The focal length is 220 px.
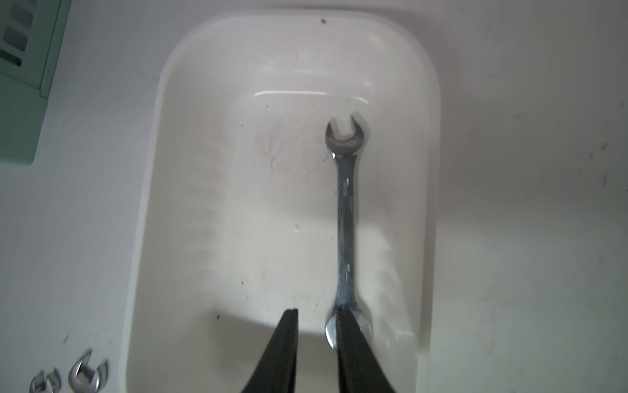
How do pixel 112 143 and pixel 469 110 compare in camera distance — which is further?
pixel 112 143

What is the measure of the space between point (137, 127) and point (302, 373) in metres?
0.241

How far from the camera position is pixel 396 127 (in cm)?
17.6

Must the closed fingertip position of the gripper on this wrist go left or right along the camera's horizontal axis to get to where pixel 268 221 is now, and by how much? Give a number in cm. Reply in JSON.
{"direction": "left", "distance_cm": 3.8}

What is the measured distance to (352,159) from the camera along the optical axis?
6.91 inches

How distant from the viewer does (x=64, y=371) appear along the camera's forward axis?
0.188 m

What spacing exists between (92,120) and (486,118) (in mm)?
345

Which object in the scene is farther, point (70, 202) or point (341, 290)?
point (70, 202)

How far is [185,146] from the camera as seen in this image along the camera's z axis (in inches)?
6.14

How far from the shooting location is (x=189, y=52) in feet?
0.447

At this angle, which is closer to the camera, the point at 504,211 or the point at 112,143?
the point at 504,211

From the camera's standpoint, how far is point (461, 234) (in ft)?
0.561

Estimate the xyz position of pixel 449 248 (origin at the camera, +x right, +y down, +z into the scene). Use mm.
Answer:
(105, 39, 171)

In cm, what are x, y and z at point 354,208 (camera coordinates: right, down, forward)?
(3.3, 1.0, 17.5)

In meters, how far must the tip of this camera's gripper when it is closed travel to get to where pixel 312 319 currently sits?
0.087

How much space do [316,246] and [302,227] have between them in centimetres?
1.8

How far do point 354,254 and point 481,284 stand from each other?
0.323ft

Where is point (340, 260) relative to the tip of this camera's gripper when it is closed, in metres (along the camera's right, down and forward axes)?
(0.021, -0.002, 0.078)

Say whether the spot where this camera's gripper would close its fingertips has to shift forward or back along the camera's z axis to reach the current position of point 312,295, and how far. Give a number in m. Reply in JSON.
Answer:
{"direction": "forward", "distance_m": 0.079}

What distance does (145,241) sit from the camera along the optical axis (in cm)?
13.0

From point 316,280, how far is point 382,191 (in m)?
0.084

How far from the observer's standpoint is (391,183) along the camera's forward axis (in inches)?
6.89

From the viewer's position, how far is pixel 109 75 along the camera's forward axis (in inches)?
8.12

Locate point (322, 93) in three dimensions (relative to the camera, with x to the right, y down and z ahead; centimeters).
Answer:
(0.7, -7.7, 18.0)

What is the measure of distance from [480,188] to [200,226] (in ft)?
0.731
